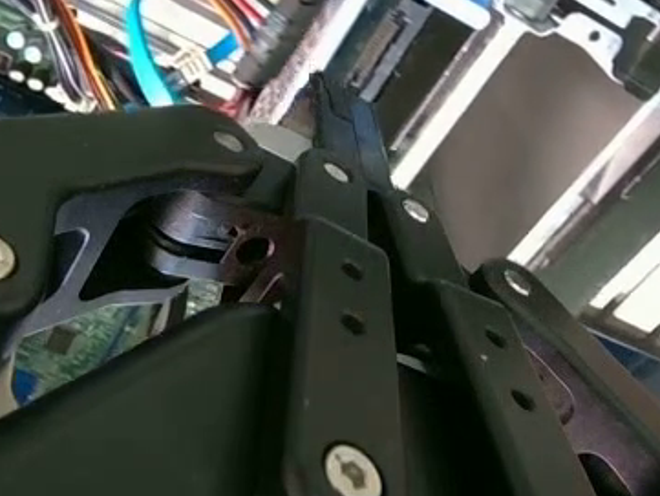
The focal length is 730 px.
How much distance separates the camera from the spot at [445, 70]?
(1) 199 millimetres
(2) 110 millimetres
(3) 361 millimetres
(1) 199 millimetres
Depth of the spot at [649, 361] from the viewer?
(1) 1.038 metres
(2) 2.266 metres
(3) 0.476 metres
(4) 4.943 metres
(3) 0.476 metres
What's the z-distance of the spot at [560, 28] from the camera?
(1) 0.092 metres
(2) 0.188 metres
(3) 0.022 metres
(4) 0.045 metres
(2) 0.188 metres
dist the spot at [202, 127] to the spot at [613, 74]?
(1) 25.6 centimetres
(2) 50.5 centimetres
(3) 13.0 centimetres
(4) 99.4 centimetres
(3) 13.0 centimetres
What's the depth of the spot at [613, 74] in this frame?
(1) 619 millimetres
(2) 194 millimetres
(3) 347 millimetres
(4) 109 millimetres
(2) 194 millimetres
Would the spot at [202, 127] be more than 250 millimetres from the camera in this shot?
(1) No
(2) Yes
(1) No
